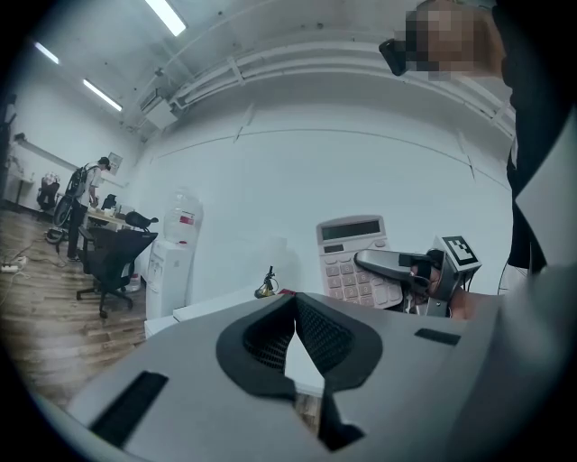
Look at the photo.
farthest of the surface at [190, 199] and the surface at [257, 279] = the surface at [190, 199]
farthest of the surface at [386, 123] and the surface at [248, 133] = the surface at [248, 133]
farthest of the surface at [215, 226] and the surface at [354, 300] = the surface at [215, 226]
